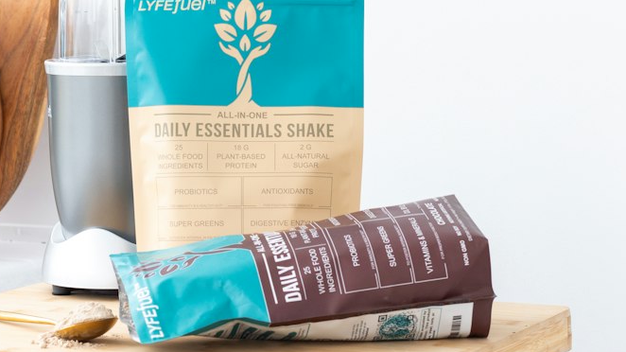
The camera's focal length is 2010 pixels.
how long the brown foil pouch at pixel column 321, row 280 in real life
Roughly 29 centimetres.

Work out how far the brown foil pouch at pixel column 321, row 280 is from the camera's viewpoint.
Depth: 160 centimetres.

